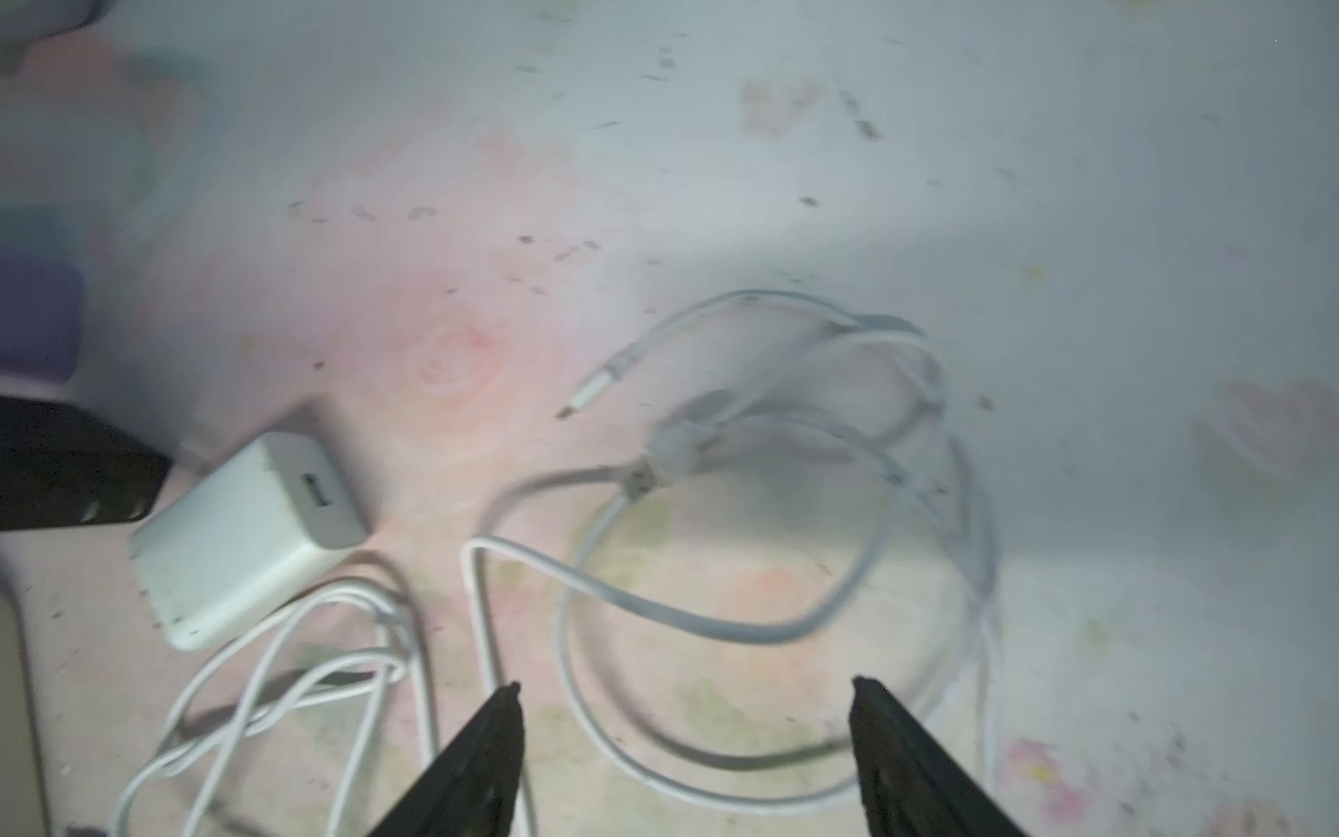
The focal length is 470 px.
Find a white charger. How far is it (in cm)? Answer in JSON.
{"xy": [267, 524], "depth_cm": 16.3}
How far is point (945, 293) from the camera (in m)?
0.168
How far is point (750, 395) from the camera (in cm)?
17.0
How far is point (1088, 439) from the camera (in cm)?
15.8
